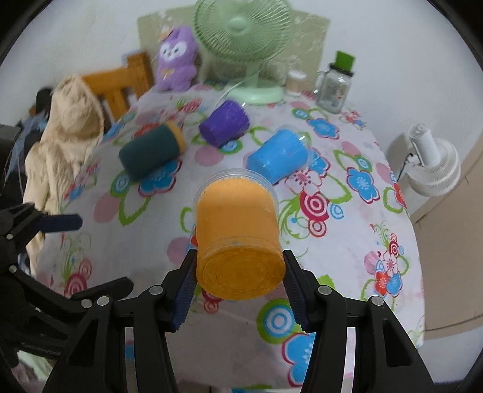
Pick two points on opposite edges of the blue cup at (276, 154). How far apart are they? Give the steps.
Real size ≈ 5.8 cm
Edges: (265, 142), (292, 172)
Size in pixels = √((292 − 265)² + (172 − 142)²) = 40 px
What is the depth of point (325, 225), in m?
0.247
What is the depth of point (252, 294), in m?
0.109
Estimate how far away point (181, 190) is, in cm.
27.0
